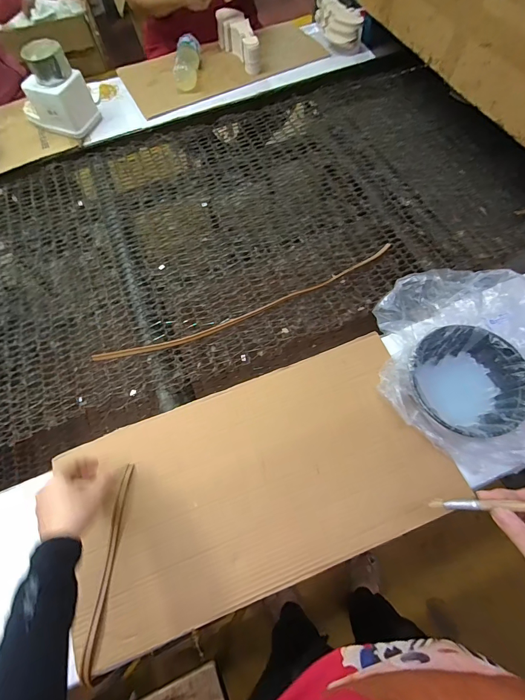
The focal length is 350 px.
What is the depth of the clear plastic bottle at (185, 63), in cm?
94.7
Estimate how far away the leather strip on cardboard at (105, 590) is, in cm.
47.2
